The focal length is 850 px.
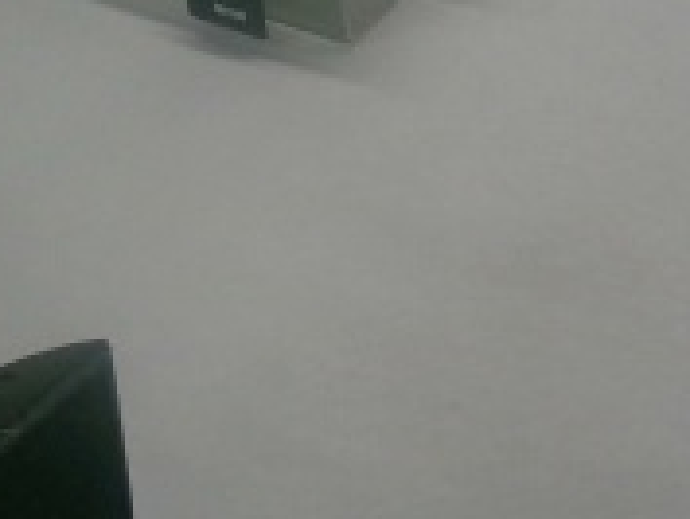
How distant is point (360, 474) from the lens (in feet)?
0.568

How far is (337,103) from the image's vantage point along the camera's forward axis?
0.810 ft

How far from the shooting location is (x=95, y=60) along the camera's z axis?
0.907 feet

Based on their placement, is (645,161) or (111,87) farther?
(111,87)

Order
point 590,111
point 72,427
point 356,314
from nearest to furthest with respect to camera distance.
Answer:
point 72,427, point 356,314, point 590,111

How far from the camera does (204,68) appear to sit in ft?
0.873

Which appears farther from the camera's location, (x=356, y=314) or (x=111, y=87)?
(x=111, y=87)

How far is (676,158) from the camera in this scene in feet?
0.702

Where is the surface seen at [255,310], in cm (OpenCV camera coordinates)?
(-2.0, 1.2, 20.5)

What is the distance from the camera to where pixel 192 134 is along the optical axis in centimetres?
24.8

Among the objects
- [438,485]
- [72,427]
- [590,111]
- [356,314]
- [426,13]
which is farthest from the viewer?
[426,13]

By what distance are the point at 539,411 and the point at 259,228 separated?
87 millimetres

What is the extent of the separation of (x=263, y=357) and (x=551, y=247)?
0.073 m

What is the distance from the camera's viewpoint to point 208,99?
25.7cm

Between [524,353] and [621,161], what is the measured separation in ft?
0.211

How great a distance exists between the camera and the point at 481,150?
22.6 centimetres

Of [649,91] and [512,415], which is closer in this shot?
[512,415]

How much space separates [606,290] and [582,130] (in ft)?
0.177

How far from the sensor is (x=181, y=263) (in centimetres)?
21.8

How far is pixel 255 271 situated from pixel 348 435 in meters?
0.052

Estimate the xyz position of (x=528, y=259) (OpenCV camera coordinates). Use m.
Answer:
(0.044, 0.000, 0.201)

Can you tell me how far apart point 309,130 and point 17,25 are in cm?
11.5

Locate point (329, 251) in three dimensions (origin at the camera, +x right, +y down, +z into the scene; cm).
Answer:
(-0.3, -0.2, 21.2)
